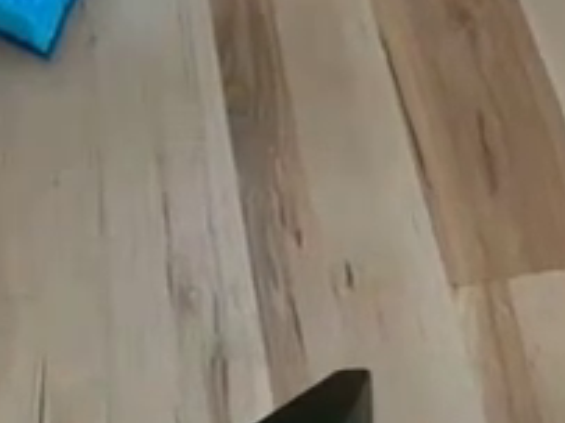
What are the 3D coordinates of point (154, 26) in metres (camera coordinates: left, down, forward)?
(0.032, -0.049, 0.256)

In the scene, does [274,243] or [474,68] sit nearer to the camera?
[274,243]

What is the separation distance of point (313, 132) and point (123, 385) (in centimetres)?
7.9

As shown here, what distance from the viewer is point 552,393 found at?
19.6 centimetres

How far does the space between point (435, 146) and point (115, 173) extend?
7.8cm

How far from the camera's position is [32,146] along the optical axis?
0.23m

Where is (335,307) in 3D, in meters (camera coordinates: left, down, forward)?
(-0.013, 0.022, 0.209)

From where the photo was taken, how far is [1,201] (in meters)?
0.23

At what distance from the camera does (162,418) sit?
0.645ft

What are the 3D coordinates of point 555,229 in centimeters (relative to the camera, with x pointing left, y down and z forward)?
(-6.8, 0.4, 21.9)

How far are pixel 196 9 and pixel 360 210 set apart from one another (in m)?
0.08

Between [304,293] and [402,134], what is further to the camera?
[402,134]

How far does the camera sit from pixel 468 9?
0.854 ft

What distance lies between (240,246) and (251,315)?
0.72 inches

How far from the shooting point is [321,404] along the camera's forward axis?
0.09 m

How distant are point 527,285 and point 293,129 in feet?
0.24

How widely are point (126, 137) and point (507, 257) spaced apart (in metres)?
0.10

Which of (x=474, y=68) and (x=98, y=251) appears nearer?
(x=98, y=251)

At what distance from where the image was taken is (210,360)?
203 mm

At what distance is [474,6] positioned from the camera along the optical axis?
26.1cm

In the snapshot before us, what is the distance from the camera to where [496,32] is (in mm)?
255
